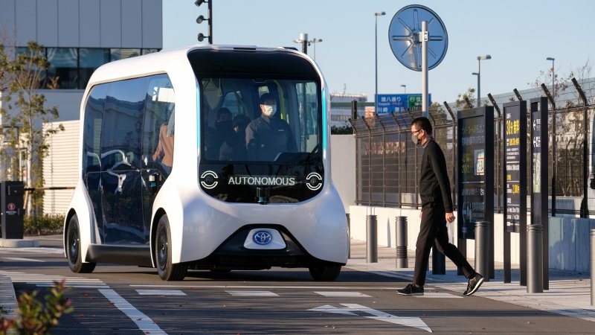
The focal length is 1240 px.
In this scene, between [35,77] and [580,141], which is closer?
[580,141]

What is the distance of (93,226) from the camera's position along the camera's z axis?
17172 mm

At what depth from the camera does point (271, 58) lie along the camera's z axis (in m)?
15.7

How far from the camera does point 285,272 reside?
18234 millimetres

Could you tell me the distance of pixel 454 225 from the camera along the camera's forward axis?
2270cm

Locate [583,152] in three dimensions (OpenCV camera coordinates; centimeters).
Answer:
(407, -22, 1766)

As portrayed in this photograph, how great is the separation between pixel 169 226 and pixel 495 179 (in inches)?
304

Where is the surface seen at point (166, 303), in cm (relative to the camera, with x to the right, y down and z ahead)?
(-129, 133, 1215)

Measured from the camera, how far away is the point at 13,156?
39.4 m

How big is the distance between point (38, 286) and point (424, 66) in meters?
8.11

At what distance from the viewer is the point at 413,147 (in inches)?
977

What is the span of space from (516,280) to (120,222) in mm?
5319

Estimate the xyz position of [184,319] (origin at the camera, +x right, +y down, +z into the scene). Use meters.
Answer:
(-0.97, 1.31, 10.66)

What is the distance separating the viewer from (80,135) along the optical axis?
59.6 ft

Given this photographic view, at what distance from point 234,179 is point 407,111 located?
33.9 feet

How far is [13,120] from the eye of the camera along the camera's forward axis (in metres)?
38.2

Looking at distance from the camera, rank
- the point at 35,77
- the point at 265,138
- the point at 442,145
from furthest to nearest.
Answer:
the point at 35,77 > the point at 442,145 > the point at 265,138

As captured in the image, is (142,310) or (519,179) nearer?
(142,310)

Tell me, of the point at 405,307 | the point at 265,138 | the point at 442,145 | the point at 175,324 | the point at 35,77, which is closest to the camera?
the point at 175,324

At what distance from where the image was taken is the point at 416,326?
34.2 feet

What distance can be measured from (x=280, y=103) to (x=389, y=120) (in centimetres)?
1112

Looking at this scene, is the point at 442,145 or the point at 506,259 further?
the point at 442,145

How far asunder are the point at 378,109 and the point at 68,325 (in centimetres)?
5572
